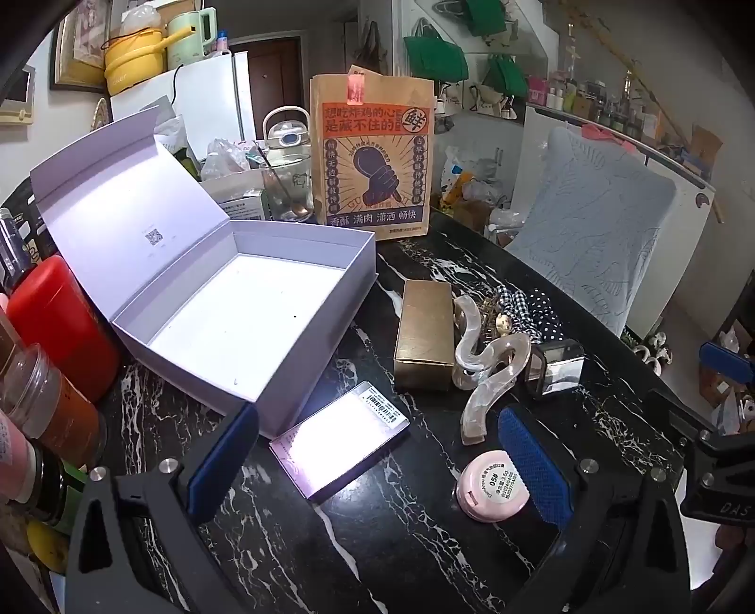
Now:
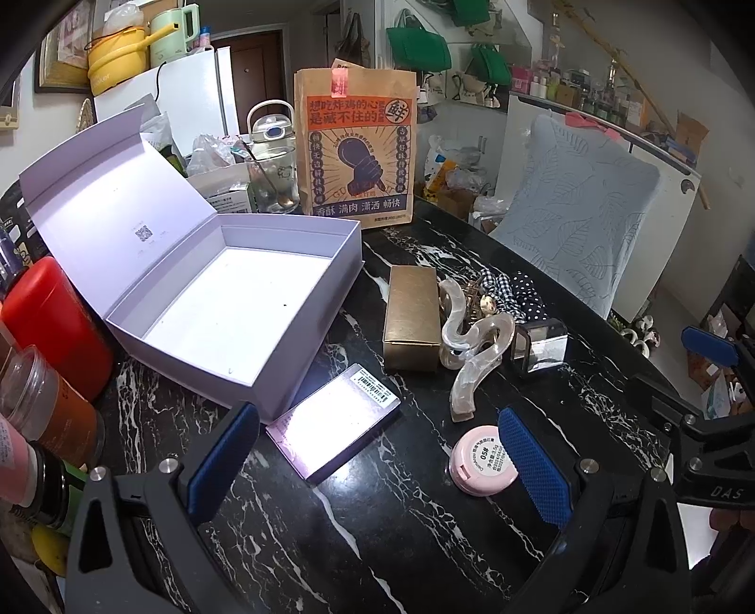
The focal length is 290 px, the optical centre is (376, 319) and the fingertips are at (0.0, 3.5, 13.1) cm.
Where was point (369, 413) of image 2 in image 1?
[378, 433]
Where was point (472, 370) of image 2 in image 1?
[485, 392]
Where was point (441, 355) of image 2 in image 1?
[454, 375]
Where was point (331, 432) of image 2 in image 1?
[336, 451]
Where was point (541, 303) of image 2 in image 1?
[557, 322]
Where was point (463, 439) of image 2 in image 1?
[472, 463]
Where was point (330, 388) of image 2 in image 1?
[337, 405]
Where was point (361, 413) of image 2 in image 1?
[370, 432]
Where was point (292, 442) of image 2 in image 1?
[295, 460]
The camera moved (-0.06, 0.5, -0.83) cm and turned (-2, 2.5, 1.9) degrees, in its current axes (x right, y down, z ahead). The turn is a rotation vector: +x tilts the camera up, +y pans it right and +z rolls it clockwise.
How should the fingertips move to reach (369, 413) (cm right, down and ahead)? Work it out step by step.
In image 1: (378, 433)
Lens distortion: too large to triangulate
Estimated depth ≈ 19.8 cm
Right of the camera ≈ -0.5 cm
Down from the camera ≈ 6.7 cm
From the fingertips = (right, down, depth) - fingertips = (-0.5, 6.7, 19.8) - (0.0, 3.5, 13.1) = (-0.5, 3.2, 6.7) cm
Between the fingers? no
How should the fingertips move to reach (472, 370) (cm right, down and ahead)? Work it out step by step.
In image 1: (485, 392)
Lens distortion: small
Without the rotation = (485, 392) rotated by (2, -2.5, -1.9) degrees = (472, 377)
Disparity in y = 377 - 370 = 7 px, too small to triangulate
Estimated depth ≈ 20.3 cm
Right of the camera ≈ 7.1 cm
Down from the camera ≈ 3.7 cm
From the fingertips = (right, down, depth) - fingertips = (7.1, 3.7, 20.3) - (0.0, 3.5, 13.1) = (7.1, 0.2, 7.2) cm
Between the fingers? no
